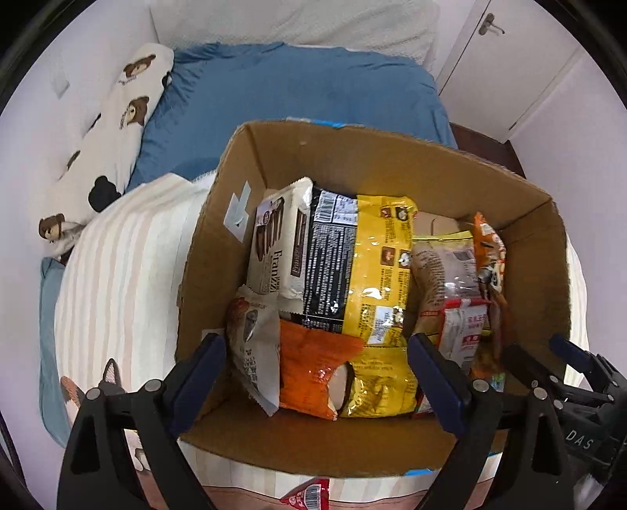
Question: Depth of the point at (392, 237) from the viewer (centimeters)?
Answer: 21.4 cm

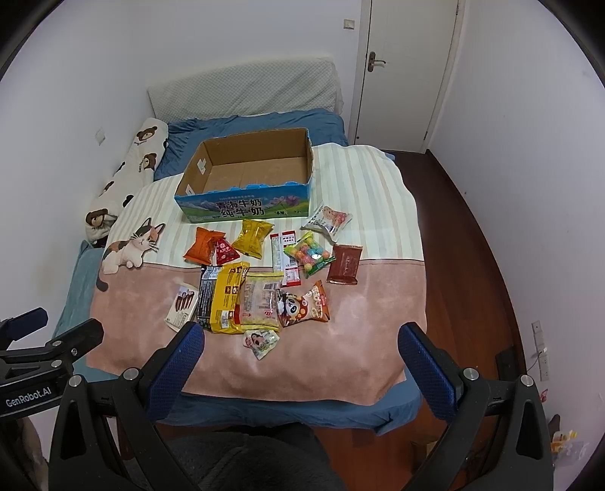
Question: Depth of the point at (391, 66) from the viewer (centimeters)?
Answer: 119.2 cm

